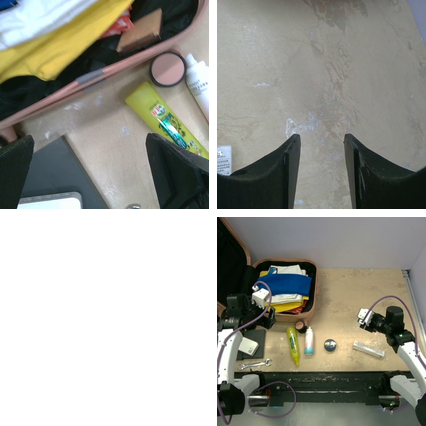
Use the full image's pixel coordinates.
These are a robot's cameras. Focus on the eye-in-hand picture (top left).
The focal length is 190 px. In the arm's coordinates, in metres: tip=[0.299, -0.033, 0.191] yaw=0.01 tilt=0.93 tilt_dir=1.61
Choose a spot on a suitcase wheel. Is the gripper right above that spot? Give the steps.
Suitcase wheel: at (167, 69)
Where the gripper would land: (99, 129)
Error right in the picture ~ 0.102 m
Error up in the picture ~ 0.092 m
Picture right, in the arm's axes = (cos(yaw), sin(yaw)) = (cos(0.01), sin(0.01)) = (1.000, 0.010)
Picture up, in the arm's axes = (-sin(yaw), cos(yaw)) = (-0.010, 1.000)
Move = error right * picture right + error up * picture up = 0.102 * (1.000, 0.010) + 0.092 * (-0.010, 1.000) = (0.101, 0.093) m
New position = tip + move = (0.299, -0.033) + (0.101, 0.093) = (0.400, 0.060) m
Distance to move = sqrt(0.101**2 + 0.093**2) = 0.137 m
Lined up (within 0.02 m)? 0.137 >= 0.02, so no
